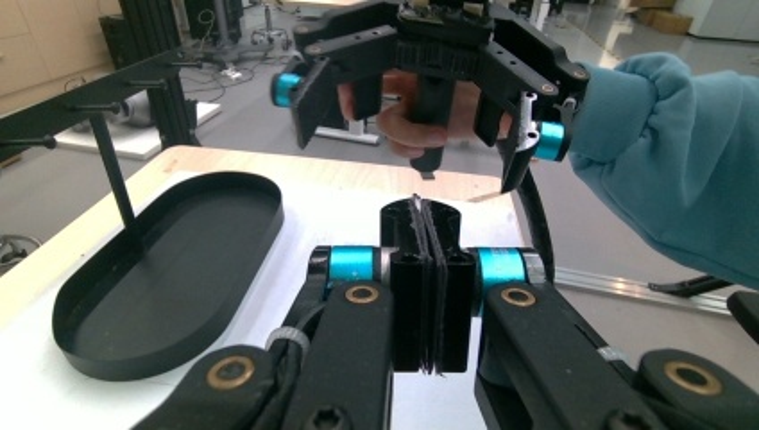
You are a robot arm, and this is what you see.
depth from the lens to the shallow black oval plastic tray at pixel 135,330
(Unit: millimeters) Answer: 358 mm
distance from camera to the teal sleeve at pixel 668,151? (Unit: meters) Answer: 0.257 m
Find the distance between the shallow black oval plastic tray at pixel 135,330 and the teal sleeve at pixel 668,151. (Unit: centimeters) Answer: 45.7 cm
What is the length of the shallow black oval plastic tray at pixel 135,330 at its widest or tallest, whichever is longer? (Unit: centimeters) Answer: 28.4 cm
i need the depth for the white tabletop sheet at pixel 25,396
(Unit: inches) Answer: 11.9 in
